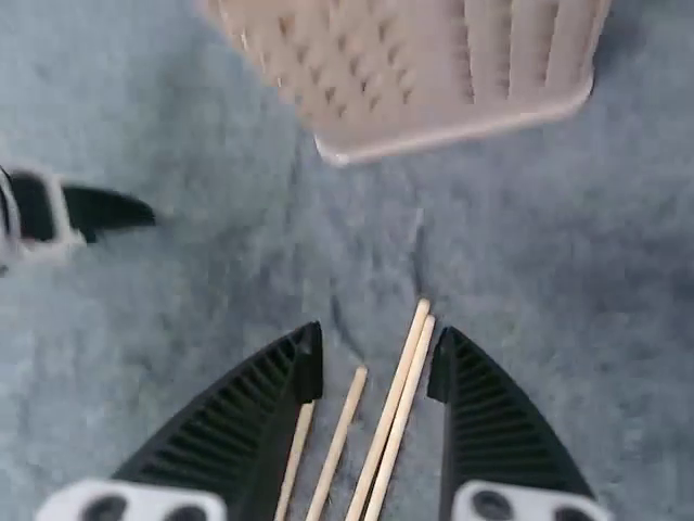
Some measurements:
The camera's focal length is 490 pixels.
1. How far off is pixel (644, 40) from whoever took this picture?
243 mm
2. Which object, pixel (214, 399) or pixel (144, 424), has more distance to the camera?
pixel (144, 424)
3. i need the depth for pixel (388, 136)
264 mm
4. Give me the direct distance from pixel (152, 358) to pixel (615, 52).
297 mm
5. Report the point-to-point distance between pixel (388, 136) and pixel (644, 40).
134 mm
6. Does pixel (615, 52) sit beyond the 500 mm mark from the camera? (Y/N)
N
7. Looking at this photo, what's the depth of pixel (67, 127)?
345 mm
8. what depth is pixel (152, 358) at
277 mm
